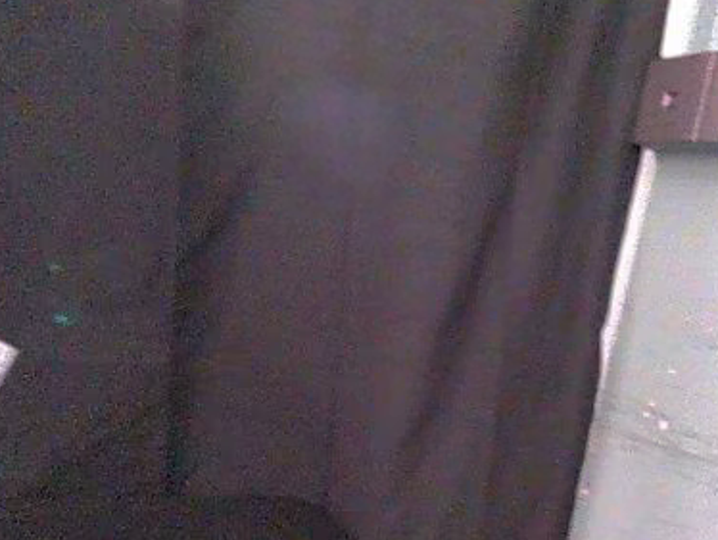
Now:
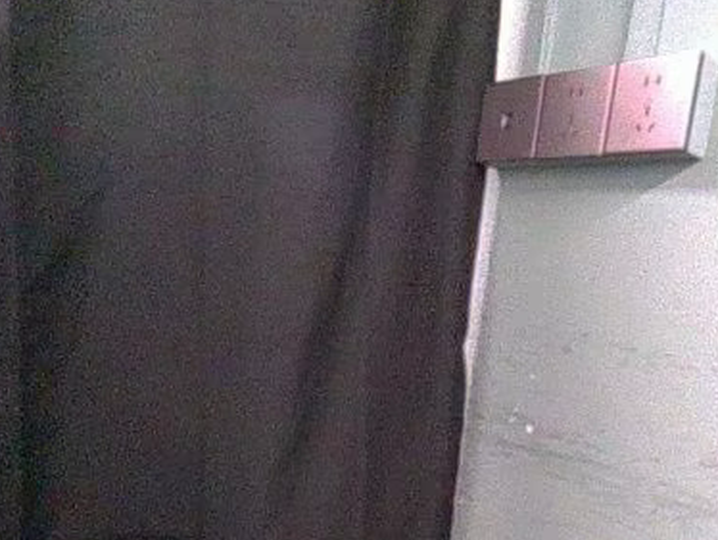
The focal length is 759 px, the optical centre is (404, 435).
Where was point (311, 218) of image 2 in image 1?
[456, 197]
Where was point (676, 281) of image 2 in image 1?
out of view
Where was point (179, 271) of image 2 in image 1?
[323, 246]
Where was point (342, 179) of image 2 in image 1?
[490, 159]
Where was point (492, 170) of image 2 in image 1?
[649, 152]
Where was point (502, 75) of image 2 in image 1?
[668, 51]
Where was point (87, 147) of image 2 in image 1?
[246, 121]
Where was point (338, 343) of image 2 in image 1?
[473, 324]
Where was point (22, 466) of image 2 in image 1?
[166, 422]
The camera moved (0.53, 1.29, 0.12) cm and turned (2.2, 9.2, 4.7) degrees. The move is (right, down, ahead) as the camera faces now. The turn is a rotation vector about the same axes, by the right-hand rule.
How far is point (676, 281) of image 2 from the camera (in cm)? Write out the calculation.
Match in image 1: out of view, so can't triangulate
Depth ≈ 73.0 cm
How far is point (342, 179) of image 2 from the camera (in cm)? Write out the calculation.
Match in image 1: (490, 159)
Lens distortion: small
With the camera's turn undone = (490, 159) rotated by (-2.2, -9.2, -4.7) degrees = (346, 191)
Parallax in y = 191 - 179 = 12 px
Pixels from centre = 191 - 435 = -244 px
Depth = (focal length · move down - pixels from centre · move ahead) / parallax = (759 · 1.29 - (-244) · 0.12) / 12 = (979.11 - (-29.28)) / 12 = 1008.39 / 12 = 84.0 cm
